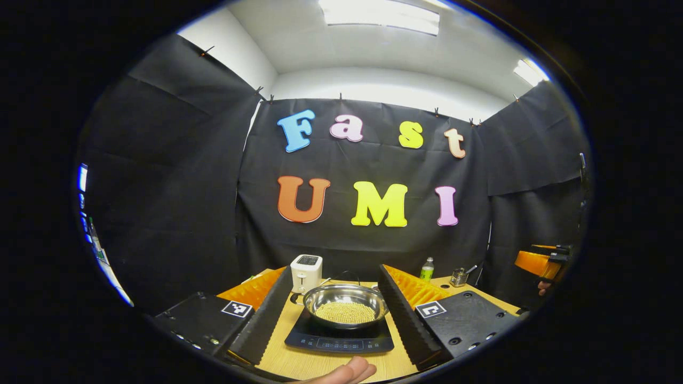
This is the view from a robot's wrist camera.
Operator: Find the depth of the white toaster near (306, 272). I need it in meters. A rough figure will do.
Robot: 0.59
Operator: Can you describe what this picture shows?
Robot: A fisheye view past two gripper jaws shows a wooden table with a metal pan of small yellowish pieces on a black cooktop, a white appliance and a bottle, in front of black curtains with colourful letters spelling "Fast UMI".
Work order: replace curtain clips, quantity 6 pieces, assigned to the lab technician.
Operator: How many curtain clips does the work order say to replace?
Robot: 6 pieces
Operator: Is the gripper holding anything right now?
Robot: No, its jaws are open and nothing is gripped between them.
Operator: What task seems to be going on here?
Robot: It looks like a cooking-style task involving the pan of small yellowish pieces on the cooktop.
